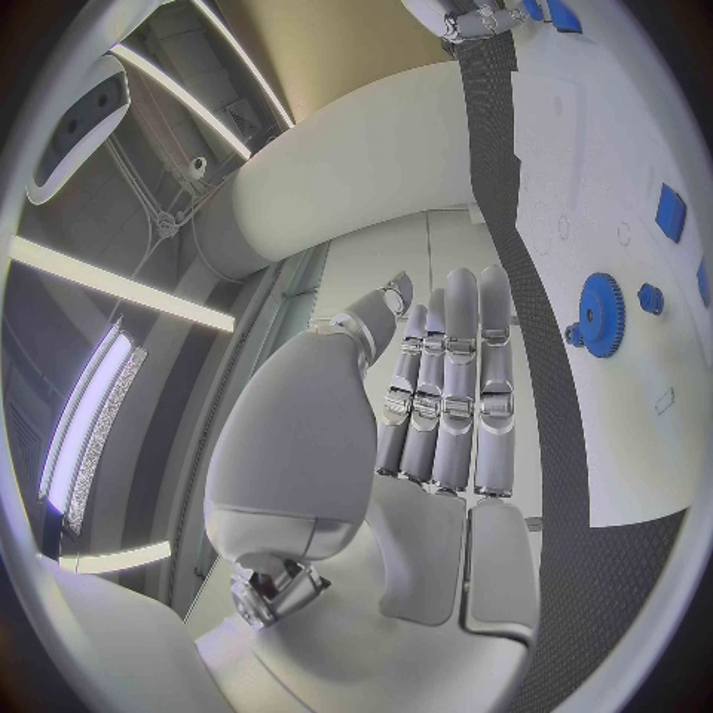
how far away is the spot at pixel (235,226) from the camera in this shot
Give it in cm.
About 136.0 centimetres.

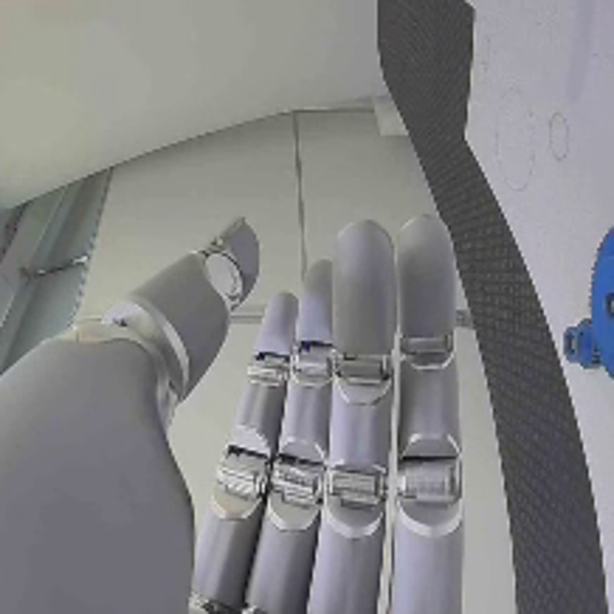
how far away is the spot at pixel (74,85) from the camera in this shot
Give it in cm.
About 110.5 centimetres.

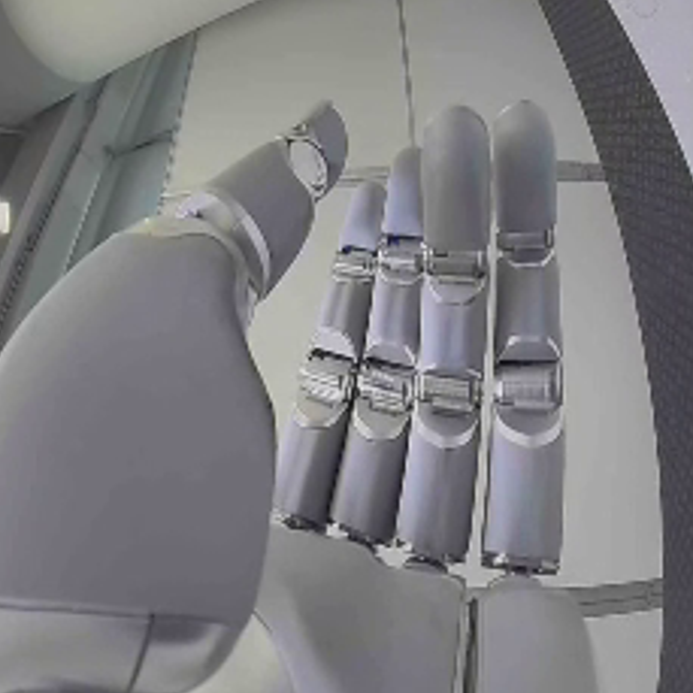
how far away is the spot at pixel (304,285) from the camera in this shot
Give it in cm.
About 101.8 centimetres.

